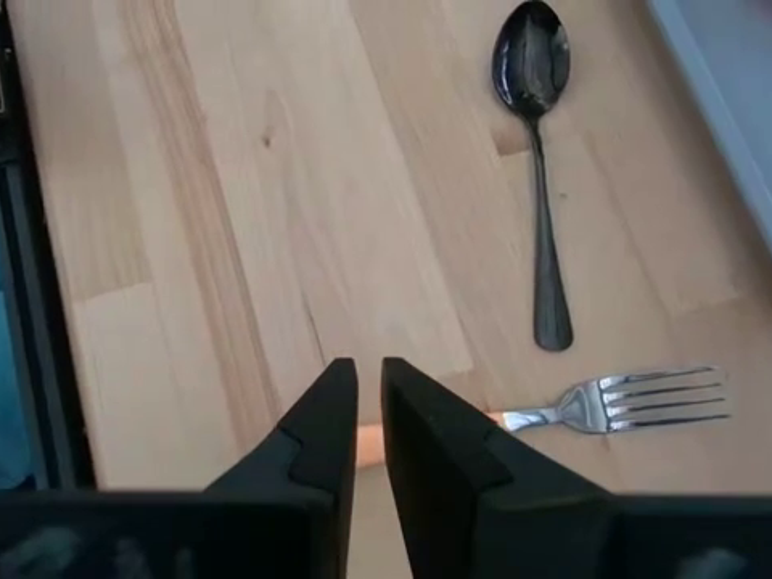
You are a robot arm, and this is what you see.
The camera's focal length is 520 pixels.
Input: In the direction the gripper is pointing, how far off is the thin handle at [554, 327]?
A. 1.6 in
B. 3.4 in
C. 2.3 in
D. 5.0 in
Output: D
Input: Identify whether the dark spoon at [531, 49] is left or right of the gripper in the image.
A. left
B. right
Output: B
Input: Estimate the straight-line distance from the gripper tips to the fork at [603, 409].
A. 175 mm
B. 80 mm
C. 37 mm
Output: A
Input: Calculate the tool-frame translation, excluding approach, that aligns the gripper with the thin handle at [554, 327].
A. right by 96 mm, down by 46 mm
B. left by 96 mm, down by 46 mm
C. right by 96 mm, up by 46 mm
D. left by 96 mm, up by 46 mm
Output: A
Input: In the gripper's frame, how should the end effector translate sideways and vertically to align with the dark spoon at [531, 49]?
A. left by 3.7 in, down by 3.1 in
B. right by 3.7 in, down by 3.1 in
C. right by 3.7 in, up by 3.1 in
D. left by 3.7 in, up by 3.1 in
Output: C
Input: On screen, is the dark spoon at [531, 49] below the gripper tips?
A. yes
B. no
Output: B
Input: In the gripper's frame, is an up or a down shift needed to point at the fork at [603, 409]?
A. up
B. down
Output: B
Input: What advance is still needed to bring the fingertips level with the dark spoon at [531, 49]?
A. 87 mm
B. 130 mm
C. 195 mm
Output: C
